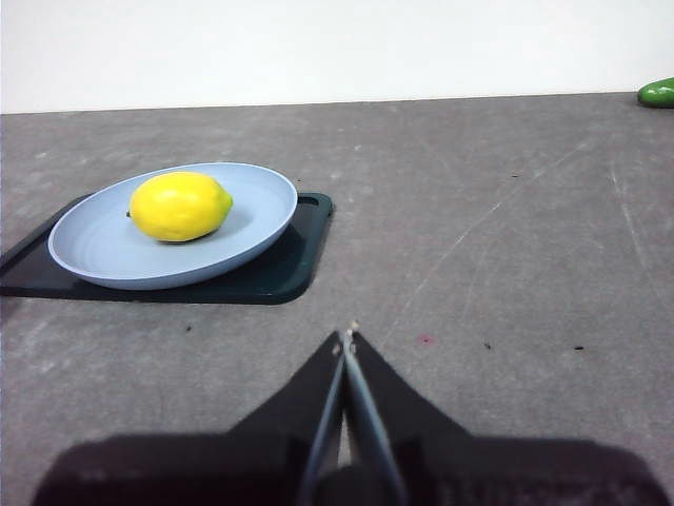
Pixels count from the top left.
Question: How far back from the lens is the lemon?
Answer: 37.2 cm

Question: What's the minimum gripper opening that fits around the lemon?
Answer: 7.8 cm

